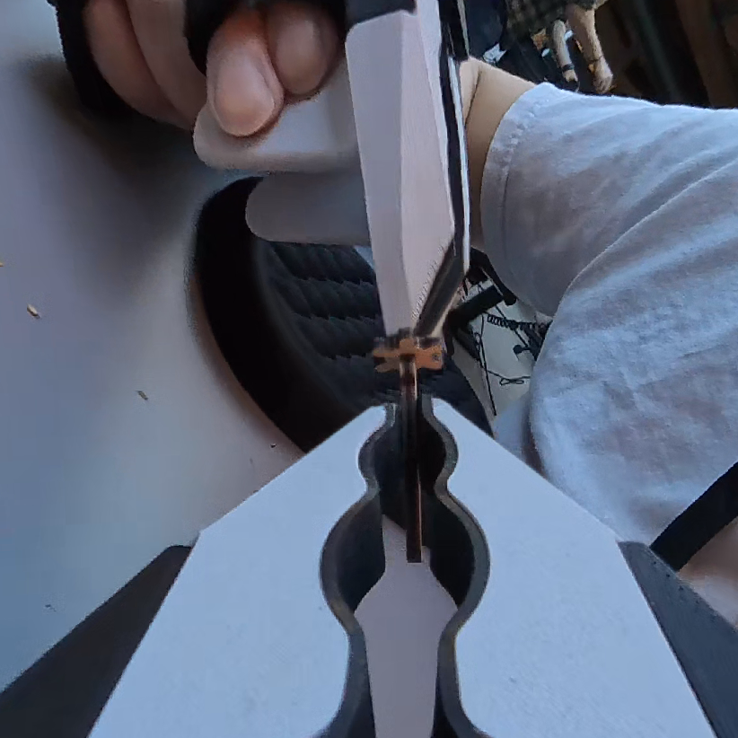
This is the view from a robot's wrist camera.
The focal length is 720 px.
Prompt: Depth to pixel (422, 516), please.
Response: 13.3 centimeters

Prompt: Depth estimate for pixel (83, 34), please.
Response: 22.0 centimeters

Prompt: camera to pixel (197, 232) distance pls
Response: 25.3 centimeters

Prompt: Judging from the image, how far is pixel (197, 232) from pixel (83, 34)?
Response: 6.1 centimeters

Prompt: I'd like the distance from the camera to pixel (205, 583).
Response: 8.8 centimeters

